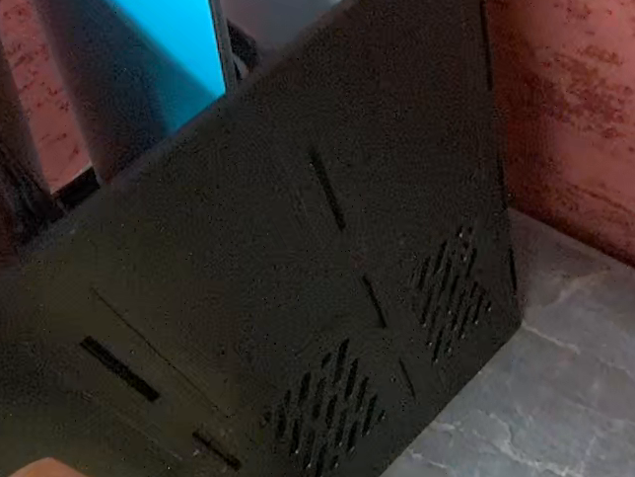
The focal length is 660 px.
(1) Tell me the distance between the camera and the surface at (216, 234).
Solution: 20.8 centimetres
(2) Which one is closer up, the surface at (216, 375) or the surface at (319, 84)?
Solution: the surface at (319, 84)
(3) Give the depth of the surface at (123, 256) relative to the camera.
Solution: 19.2 centimetres
